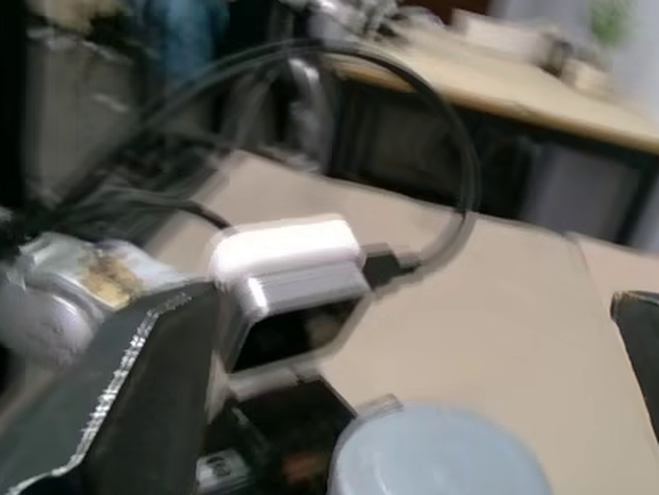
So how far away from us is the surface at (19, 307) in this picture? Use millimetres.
298 millimetres.
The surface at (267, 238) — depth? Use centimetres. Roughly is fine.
19 centimetres from the camera.
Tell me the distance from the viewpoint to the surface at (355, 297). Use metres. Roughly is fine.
I'd say 0.20 metres.
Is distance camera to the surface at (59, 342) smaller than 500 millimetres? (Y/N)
Y
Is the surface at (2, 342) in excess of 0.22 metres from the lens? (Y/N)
Y
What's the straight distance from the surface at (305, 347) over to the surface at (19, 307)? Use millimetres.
Just about 162 millimetres.
